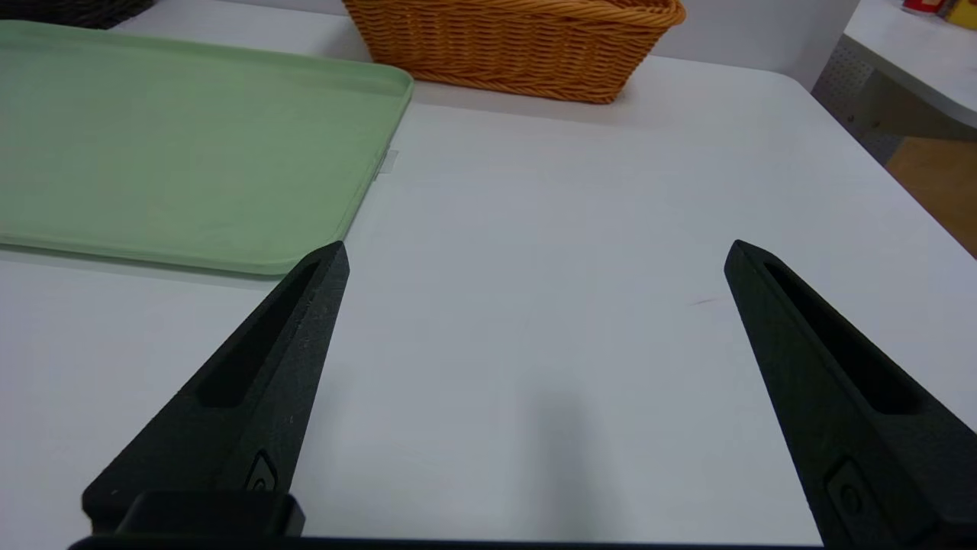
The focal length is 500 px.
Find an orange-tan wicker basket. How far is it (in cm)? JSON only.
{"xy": [551, 48], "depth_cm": 41.0}
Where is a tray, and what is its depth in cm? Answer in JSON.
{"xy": [191, 151], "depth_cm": 32.8}
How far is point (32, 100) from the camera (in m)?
0.355
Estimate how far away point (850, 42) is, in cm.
74.1
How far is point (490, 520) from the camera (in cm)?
17.9
